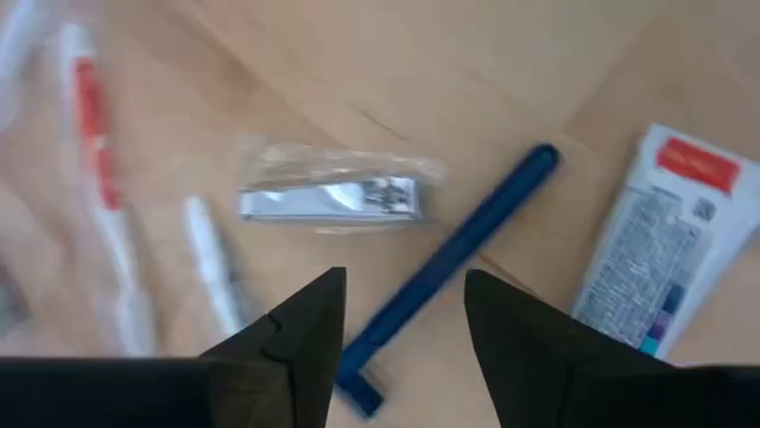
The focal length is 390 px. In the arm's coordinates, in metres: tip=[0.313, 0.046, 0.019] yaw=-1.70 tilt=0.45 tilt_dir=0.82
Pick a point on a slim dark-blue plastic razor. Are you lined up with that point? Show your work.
Slim dark-blue plastic razor: at (457, 258)
Going straight down, the gripper lands at: (433, 264)
Error right in the image ≈ 0.008 m
Error up in the image ≈ 0.002 m
Image right, in the arm's axes = (cos(yaw), sin(yaw)) = (cos(-1.70), sin(-1.70)) = (-0.129, -0.992)
Image up, in the arm's axes = (-sin(yaw), cos(yaw)) = (0.992, -0.129)
Move = error right × image right + error up × image up = 0.008 × (-0.129, -0.992) + 0.002 × (0.992, -0.129) = (0.001, -0.008) m
Target = tip + move = (0.313, 0.046) + (0.001, -0.008) = (0.314, 0.038) m
Length of the move = √(0.001² + (-0.008)²) = 0.008 m
Lined up (within 0.02 m)? 0.008 < 0.02, so yes
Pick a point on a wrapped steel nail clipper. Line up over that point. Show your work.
Wrapped steel nail clipper: at (333, 195)
Going straight down, the gripper lands at: (433, 264)
Error right in the image ≈ -0.039 m
Error up in the image ≈ 0.022 m
Image right, in the arm's axes = (cos(yaw), sin(yaw)) = (cos(-1.70), sin(-1.70)) = (-0.129, -0.992)
Image up, in the arm's axes = (-sin(yaw), cos(yaw)) = (0.992, -0.129)
Move = error right × image right + error up × image up = -0.039 × (-0.129, -0.992) + 0.022 × (0.992, -0.129) = (0.027, 0.036) m
Target = tip + move = (0.313, 0.046) + (0.027, 0.036) = (0.340, 0.082) m
Length of the move = √(0.027² + 0.036²) = 0.045 m
Lined up before the move (within 0.02 m)? 0.045 ≥ 0.02, so no
